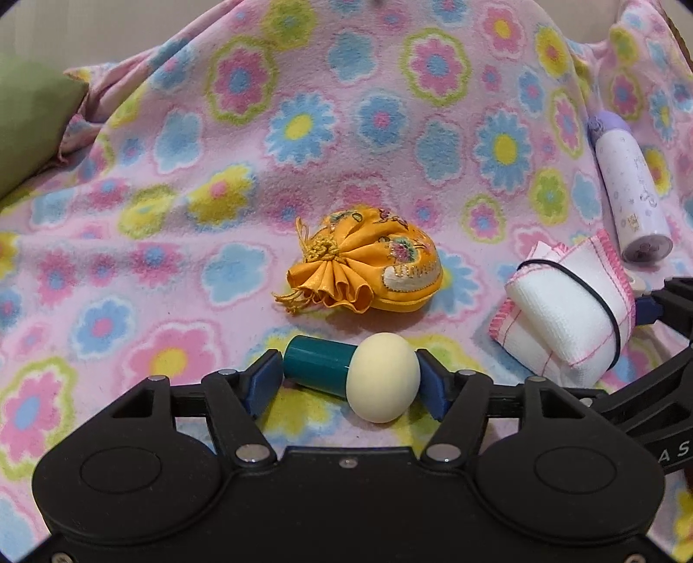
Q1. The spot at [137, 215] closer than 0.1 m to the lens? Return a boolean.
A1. false

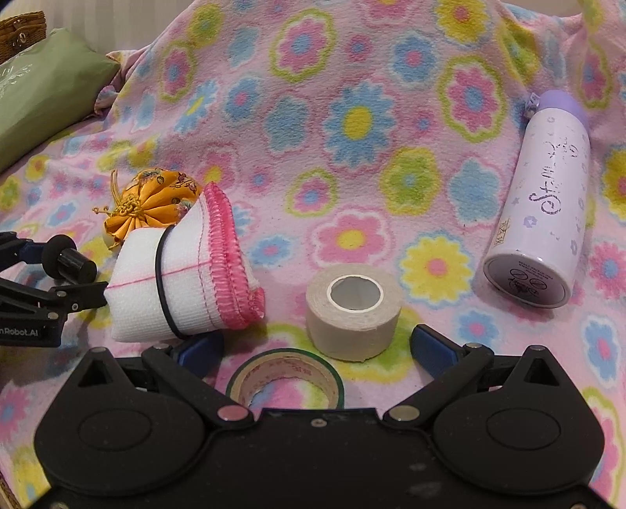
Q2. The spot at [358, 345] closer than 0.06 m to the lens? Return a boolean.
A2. false

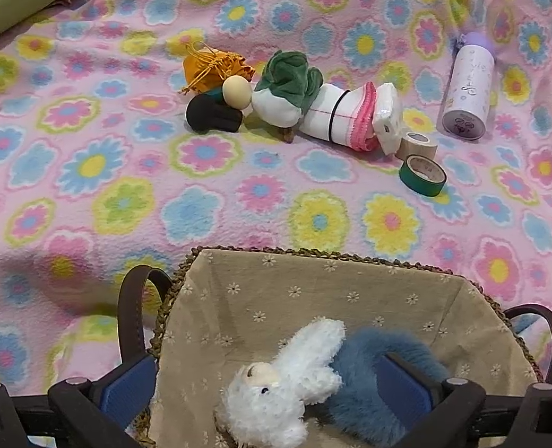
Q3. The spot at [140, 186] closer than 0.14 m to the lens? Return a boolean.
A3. false

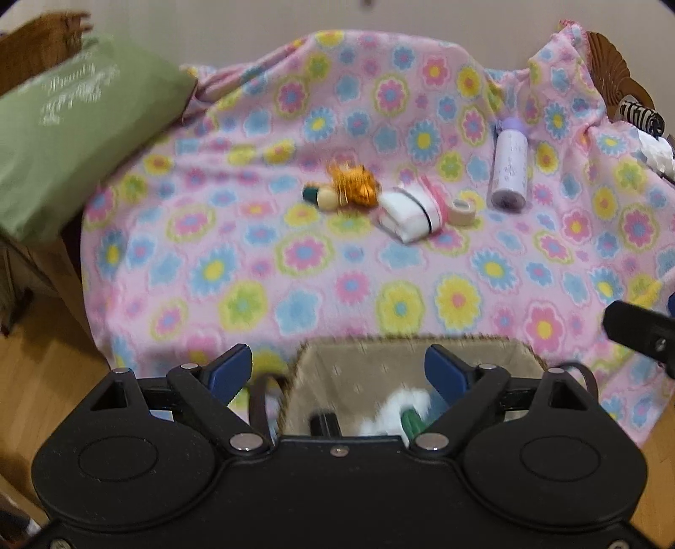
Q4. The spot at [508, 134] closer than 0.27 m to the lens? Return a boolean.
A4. false

